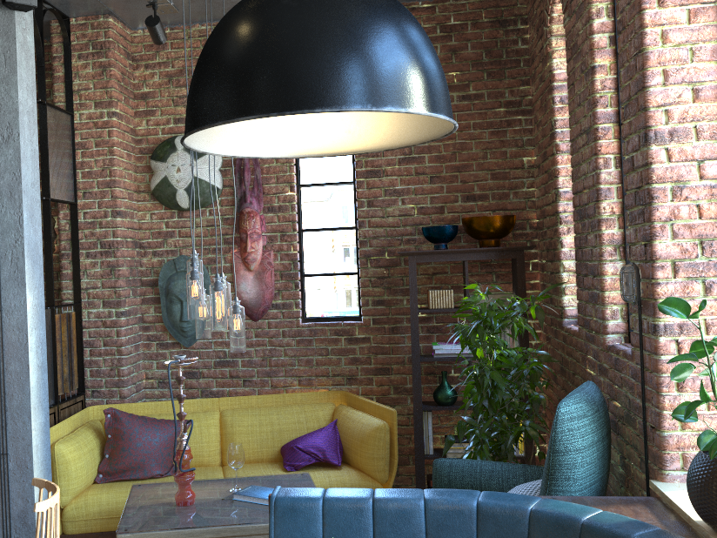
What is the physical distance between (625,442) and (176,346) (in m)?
3.08

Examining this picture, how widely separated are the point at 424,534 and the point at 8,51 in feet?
9.99

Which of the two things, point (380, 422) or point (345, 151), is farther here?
point (380, 422)

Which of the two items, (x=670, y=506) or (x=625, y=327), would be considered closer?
(x=670, y=506)

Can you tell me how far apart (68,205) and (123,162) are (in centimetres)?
47

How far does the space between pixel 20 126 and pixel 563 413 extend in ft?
9.47

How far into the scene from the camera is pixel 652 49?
2758 mm

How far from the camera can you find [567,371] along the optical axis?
14.1 ft

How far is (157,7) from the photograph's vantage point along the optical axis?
4.44 metres

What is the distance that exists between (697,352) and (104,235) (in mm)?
3708

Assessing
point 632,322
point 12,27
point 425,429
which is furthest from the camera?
point 425,429

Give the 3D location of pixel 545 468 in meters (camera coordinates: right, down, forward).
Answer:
(0.66, 0.72, 2.85)

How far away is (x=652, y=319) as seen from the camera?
2.83 metres

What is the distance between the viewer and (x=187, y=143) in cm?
148

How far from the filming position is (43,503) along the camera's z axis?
6.68 feet

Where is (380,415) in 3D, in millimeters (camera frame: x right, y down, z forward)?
(129, 873, 4624)

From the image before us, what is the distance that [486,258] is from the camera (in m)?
4.76

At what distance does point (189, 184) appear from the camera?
5.09 m

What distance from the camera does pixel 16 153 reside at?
12.3ft

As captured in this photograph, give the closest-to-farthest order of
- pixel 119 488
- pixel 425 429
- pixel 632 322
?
pixel 632 322 → pixel 119 488 → pixel 425 429

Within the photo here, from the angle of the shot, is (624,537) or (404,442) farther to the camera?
(404,442)

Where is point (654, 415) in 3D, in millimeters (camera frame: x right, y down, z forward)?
(1022, 509, 2808)

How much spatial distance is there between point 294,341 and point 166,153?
5.08 ft
